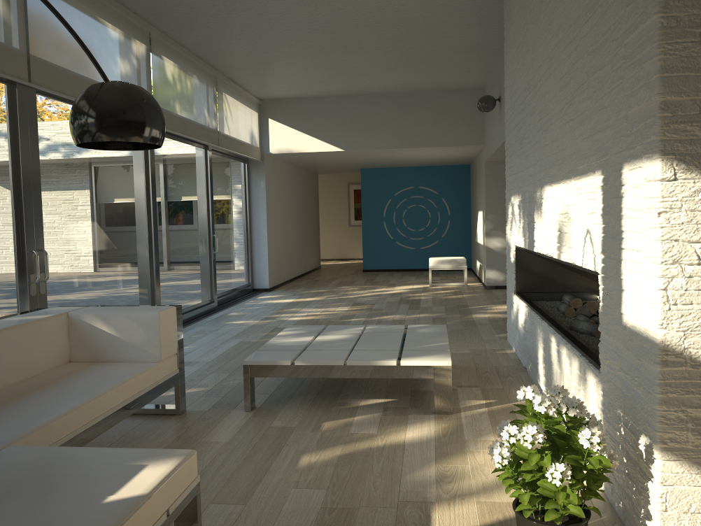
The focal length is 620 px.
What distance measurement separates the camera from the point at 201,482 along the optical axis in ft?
8.86

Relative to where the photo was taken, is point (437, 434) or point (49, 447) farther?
point (437, 434)

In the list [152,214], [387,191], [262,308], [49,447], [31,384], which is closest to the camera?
[49,447]

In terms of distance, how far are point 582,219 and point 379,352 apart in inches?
60.4

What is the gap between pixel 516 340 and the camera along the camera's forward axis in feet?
16.4

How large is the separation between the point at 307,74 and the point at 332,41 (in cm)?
152

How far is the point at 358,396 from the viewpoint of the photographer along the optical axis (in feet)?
12.9

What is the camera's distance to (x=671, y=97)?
1816 millimetres

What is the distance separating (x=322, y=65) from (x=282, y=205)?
370 cm

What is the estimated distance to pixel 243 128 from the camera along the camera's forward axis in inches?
351

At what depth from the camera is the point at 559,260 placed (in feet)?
10.9

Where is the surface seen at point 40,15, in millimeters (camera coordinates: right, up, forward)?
(-2146, 1710, 4278)

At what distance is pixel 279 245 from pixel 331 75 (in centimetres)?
345

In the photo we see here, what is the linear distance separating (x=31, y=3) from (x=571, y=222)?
149 inches

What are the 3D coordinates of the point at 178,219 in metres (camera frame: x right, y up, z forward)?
(-1.93, 0.49, 6.96)

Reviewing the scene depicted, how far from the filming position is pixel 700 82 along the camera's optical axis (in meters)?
1.80

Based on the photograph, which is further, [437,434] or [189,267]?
[189,267]

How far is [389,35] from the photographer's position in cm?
650

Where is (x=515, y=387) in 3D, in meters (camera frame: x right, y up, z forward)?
(1.08, -0.81, 4.07)

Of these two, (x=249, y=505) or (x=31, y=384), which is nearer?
(x=249, y=505)

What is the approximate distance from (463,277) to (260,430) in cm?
764

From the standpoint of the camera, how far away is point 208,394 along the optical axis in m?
4.09

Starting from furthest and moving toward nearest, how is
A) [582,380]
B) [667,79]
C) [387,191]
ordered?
1. [387,191]
2. [582,380]
3. [667,79]
